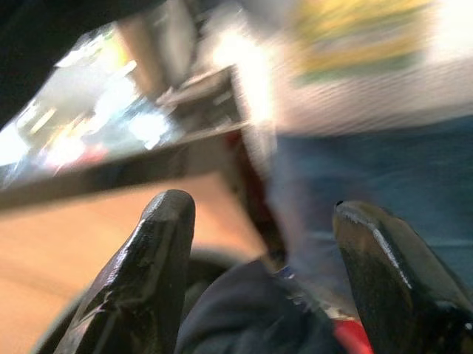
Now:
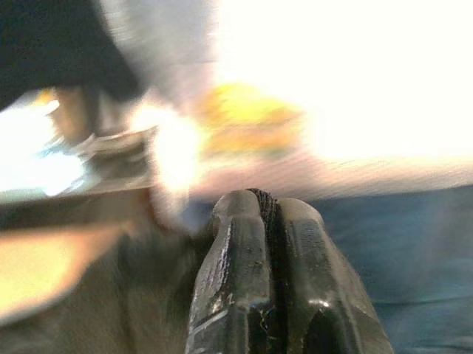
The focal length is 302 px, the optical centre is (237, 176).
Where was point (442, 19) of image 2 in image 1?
out of view
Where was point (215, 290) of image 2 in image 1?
on the gripper
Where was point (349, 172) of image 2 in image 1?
out of view
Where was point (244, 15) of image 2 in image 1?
out of view
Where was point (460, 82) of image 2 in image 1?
out of view
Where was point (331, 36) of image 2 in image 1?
out of view
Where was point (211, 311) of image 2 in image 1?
on the gripper
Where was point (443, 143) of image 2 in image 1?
out of view
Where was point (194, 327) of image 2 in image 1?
on the gripper
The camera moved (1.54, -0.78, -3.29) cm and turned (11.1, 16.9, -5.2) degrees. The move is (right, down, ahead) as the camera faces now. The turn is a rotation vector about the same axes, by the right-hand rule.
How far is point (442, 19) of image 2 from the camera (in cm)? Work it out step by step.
Same point in image 1: out of view, so can't triangulate
Depth by eye ≈ 19.8 cm
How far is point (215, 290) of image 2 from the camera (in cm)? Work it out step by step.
Same point in image 1: it moves with the camera, so can't triangulate
Depth by eye ≈ 5.8 cm
